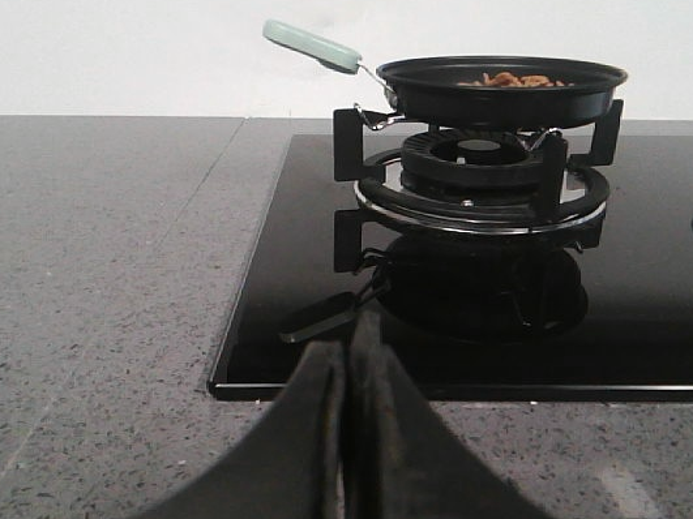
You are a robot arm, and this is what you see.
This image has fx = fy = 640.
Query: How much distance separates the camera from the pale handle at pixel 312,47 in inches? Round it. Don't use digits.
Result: Sixteen inches
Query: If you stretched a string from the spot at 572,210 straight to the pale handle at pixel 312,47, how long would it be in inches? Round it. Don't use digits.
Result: Eight inches
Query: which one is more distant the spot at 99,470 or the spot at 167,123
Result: The spot at 167,123
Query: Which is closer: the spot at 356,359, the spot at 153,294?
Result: The spot at 356,359
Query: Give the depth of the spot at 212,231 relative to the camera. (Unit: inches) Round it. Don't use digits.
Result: Sixteen inches
